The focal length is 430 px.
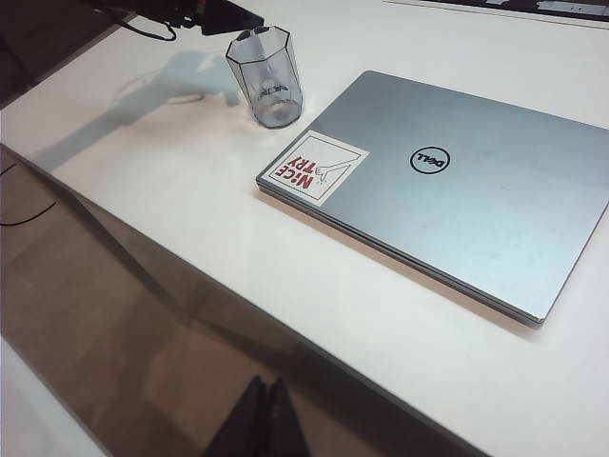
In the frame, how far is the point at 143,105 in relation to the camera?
0.696 meters

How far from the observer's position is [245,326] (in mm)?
1317

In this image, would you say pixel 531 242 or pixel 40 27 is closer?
pixel 531 242

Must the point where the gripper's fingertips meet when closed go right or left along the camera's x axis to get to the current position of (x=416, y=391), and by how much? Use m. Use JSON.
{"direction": "right", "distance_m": 0.091}

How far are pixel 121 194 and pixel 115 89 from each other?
27.7 cm

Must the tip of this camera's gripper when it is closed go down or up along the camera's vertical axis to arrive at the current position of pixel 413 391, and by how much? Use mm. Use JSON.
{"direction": "down", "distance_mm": 91}

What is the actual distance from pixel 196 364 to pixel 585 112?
3.776 feet

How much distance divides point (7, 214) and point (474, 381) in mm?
2189

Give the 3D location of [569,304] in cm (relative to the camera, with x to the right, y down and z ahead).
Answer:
(21.1, 6.3, 35.3)

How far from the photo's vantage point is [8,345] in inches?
18.66

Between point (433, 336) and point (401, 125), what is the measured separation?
25.1cm

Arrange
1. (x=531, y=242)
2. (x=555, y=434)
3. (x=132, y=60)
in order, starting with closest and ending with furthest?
1. (x=555, y=434)
2. (x=531, y=242)
3. (x=132, y=60)

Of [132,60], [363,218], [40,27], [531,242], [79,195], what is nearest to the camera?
[531,242]

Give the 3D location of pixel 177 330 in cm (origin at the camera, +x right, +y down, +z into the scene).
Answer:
(-41.6, 32.6, 136.1)

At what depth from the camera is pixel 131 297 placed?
148.5 centimetres

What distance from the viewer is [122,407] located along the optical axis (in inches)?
48.98

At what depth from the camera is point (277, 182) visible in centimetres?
48.8

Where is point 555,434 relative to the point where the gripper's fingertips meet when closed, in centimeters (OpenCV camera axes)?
(17.9, 10.6, 20.4)

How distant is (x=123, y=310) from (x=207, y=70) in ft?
3.358

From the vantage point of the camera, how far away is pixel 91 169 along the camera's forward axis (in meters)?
0.615

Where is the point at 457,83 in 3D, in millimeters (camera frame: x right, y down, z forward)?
(188, -184, 555)

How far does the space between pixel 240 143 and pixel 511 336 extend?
399 mm

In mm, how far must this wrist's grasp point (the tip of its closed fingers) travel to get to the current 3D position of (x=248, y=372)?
1200

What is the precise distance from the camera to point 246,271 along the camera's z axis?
44.4 centimetres

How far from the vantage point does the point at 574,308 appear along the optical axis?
35.0 cm

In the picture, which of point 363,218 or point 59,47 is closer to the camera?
point 363,218

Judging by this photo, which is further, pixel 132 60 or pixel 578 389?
pixel 132 60
